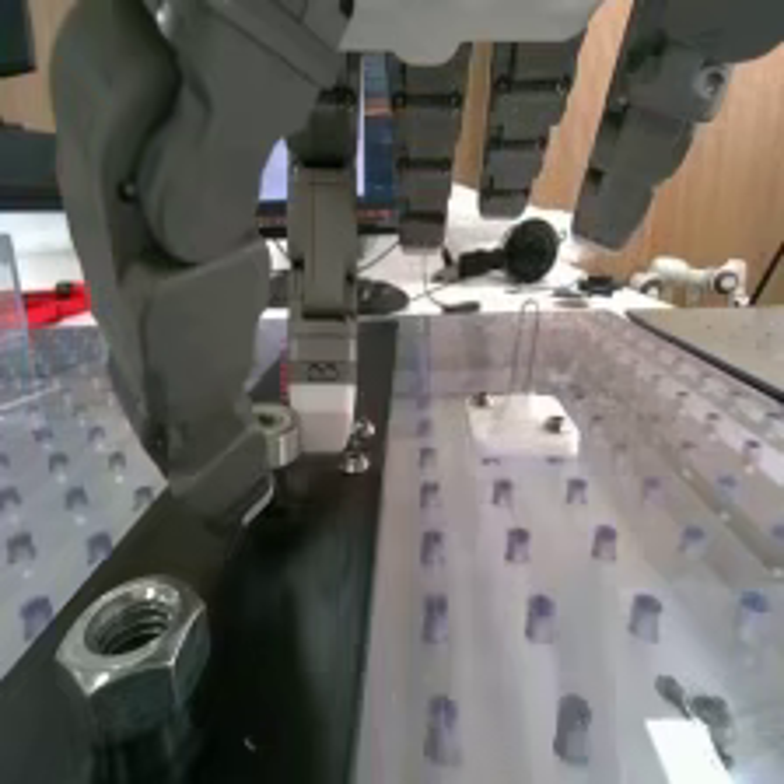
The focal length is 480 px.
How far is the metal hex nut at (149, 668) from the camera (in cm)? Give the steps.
Physical size ≈ 1.9 cm
Opposite edges: (107, 597), (173, 708)
Size in the image = √((173 - 107)² + (708 - 597)²) = 129 px
Distance from the camera = focal length × physical size / size in the image = 480 × 1.9 / 129 = 7.1 cm
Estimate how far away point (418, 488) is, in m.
0.162
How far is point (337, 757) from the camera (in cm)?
7.6
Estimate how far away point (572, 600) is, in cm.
11.5
